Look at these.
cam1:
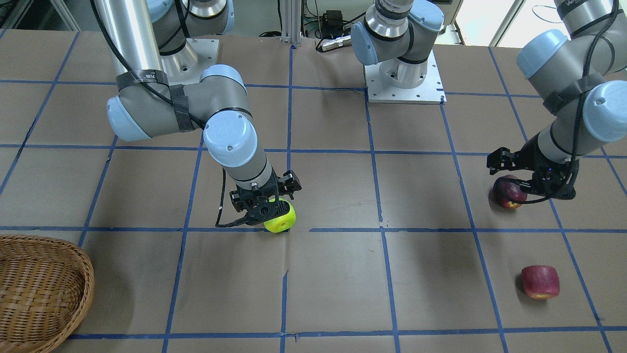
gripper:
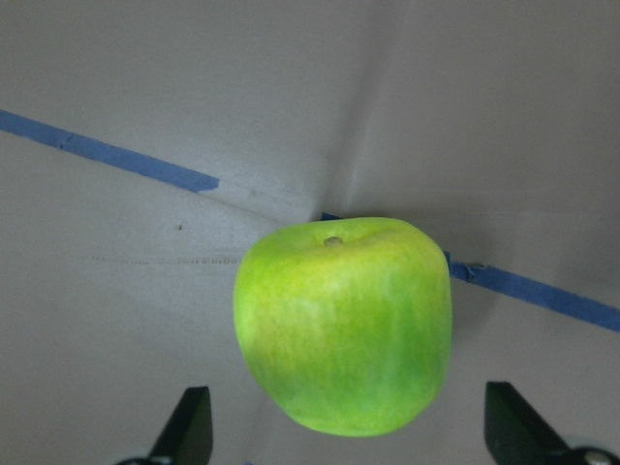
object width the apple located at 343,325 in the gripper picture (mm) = 76
